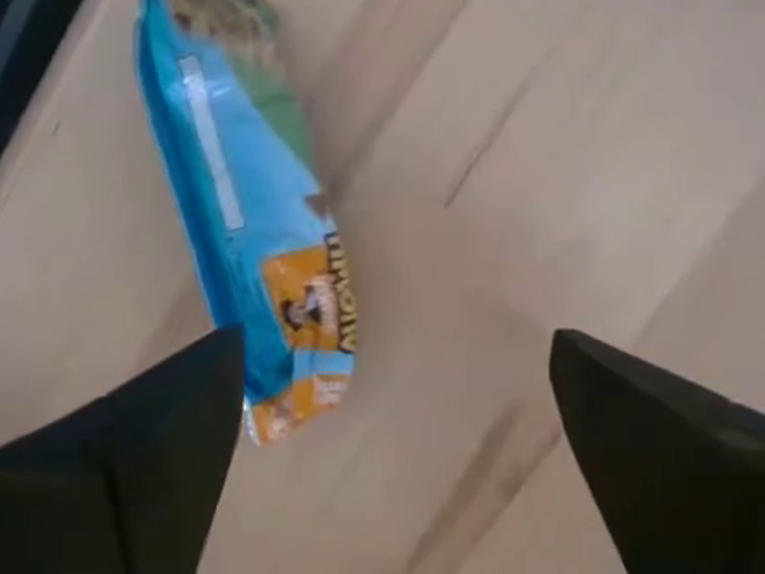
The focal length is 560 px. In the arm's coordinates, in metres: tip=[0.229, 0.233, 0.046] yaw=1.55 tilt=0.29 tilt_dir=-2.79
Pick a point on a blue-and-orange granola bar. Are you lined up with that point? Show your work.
Blue-and-orange granola bar: at (241, 239)
Spot straight below the gripper: (410, 318)
Error right in the image ≈ -0.040 m
Error up in the image ≈ 0.022 m
Image right, in the arm's axes = (cos(yaw), sin(yaw)) = (cos(1.55), sin(1.55)) = (0.021, 1.000)
Image up, in the arm's axes = (-sin(yaw), cos(yaw)) = (-1.000, 0.021)
Move = error right × image right + error up × image up = -0.040 × (0.021, 1.000) + 0.022 × (-1.000, 0.021) = (-0.023, -0.040) m
New position = tip + move = (0.229, 0.233) + (-0.023, -0.040) = (0.206, 0.193) m
Length of the move = √((-0.023)² + (-0.040)²) = 0.046 m
Lined up (within 0.02 m)? 0.046 ≥ 0.02, so no
